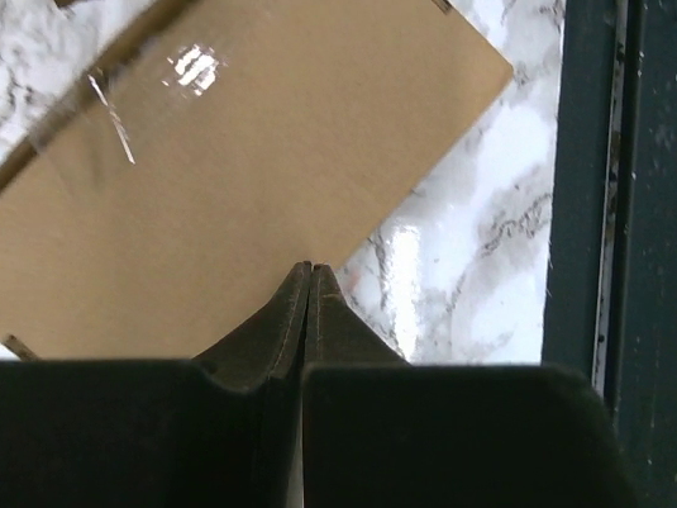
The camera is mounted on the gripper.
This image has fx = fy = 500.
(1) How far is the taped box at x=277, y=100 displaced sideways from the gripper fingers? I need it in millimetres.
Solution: Left: 12 mm.
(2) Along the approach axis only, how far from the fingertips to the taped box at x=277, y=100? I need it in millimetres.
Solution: 50 mm.
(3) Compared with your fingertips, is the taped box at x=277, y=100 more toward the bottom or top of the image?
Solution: Top.
